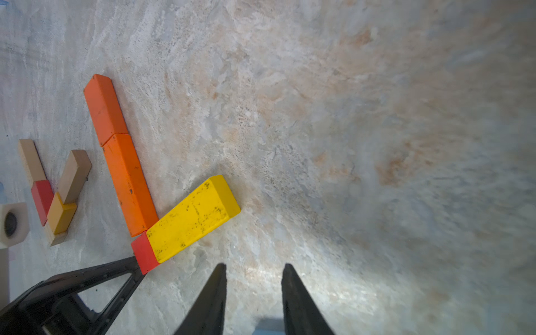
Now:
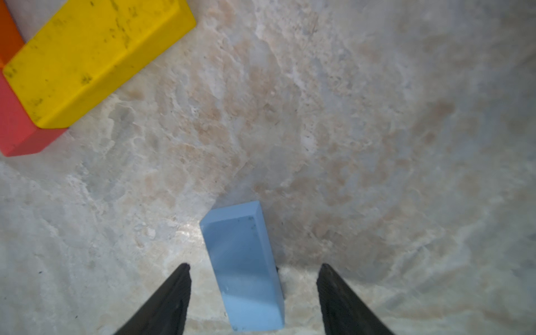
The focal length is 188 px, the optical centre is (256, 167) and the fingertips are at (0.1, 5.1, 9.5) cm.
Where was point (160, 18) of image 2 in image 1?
[219, 221]
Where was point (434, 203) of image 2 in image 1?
out of view
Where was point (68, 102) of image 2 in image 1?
[173, 254]
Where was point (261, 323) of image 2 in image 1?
out of view
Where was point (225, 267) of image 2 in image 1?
out of view
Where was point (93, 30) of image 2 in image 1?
[187, 222]
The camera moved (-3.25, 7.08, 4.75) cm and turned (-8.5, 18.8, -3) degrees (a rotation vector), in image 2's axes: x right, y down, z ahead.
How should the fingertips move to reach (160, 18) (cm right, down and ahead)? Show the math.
In image 1: (219, 221)
Lens distortion: small, but non-square pixels can throw off triangulation
Estimated depth ≈ 7.5 cm
Right of the camera ≈ -3.8 cm
Down from the camera ≈ -5.6 cm
From the fingertips = (right, down, depth) - fingertips = (-3.8, -5.6, 7.5) - (0.1, 5.1, 9.5) = (-3.9, -10.7, -2.0) cm
Would closing now pinch that exact spot? no
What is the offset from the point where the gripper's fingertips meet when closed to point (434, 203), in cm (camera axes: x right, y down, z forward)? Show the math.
In image 1: out of view, so can't triangulate
Estimated depth ≈ 8.8 cm
Right of the camera = (x - centre x) * depth / focal length = (434 - 256) * 8.8 / 188 = 8.3 cm
Down from the camera = (y - centre y) * depth / focal length = (203 - 167) * 8.8 / 188 = 1.7 cm
From the fingertips = (right, down, depth) - fingertips = (8.3, 1.7, 8.8) - (0.1, 5.1, 9.5) = (8.2, -3.4, -0.7) cm
Would closing now pinch that exact spot? no
